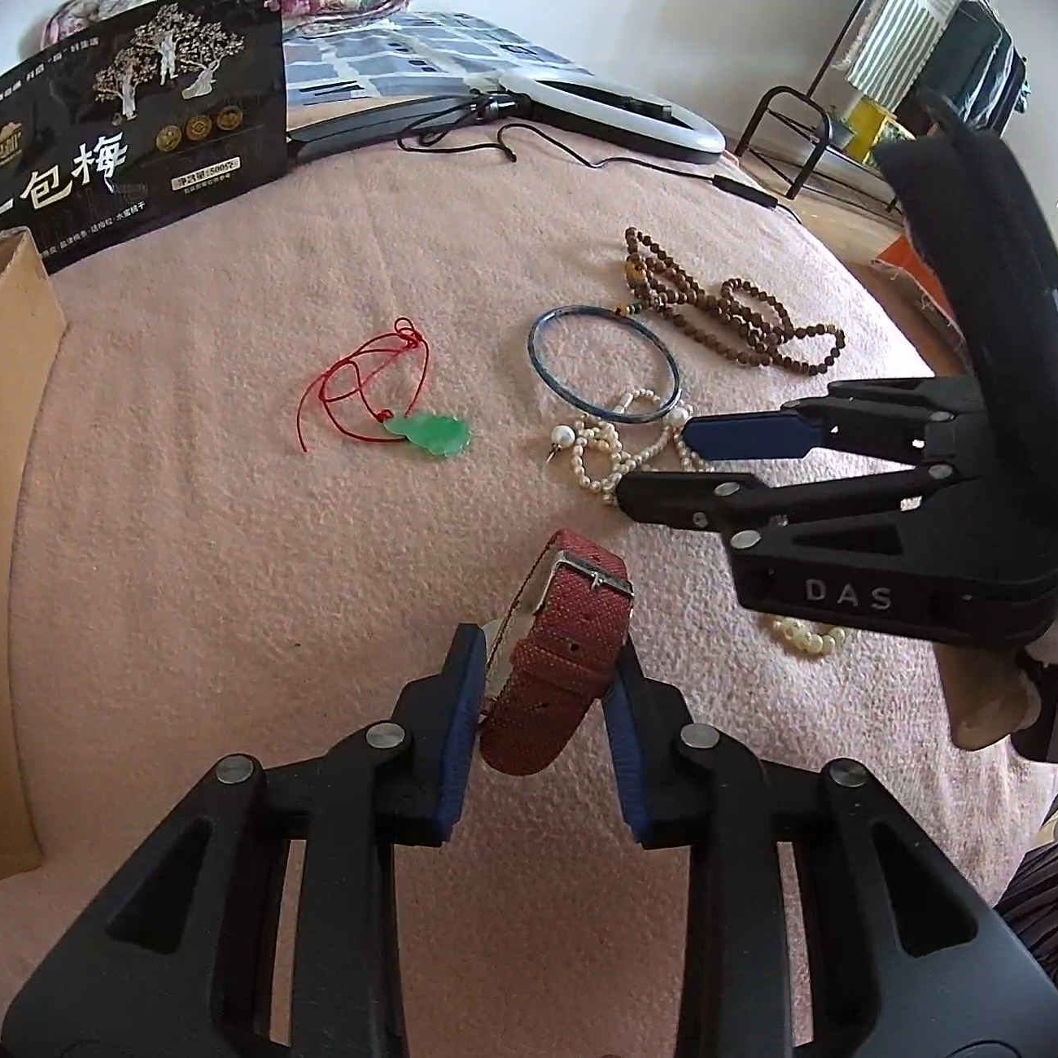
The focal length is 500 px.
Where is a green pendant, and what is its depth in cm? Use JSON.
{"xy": [443, 435], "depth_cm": 17.3}
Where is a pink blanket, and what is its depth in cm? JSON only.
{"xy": [217, 589], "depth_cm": 13.0}
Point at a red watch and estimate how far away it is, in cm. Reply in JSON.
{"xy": [574, 592], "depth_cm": 10.2}
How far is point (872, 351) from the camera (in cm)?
29.4
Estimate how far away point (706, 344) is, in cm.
23.6
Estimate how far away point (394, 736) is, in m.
0.074
